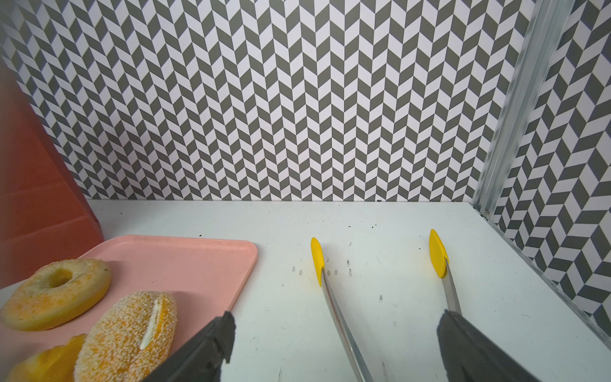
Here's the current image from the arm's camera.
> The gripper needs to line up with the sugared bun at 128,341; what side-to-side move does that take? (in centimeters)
16.1 centimeters left
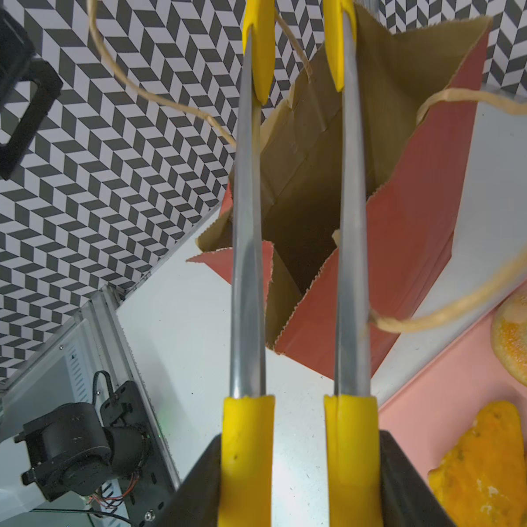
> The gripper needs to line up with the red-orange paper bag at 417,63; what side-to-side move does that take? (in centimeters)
8.5 centimeters right
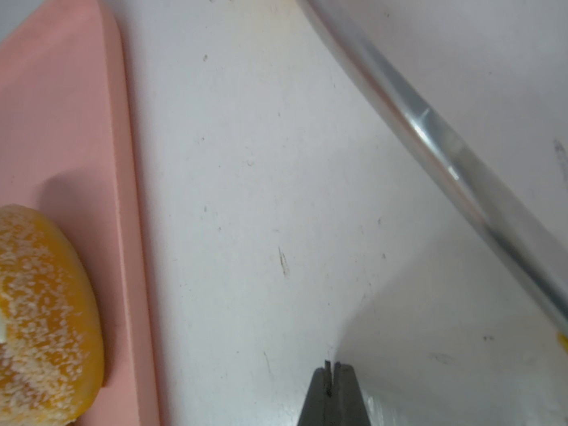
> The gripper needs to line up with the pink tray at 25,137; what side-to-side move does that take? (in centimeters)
19.9 centimeters left
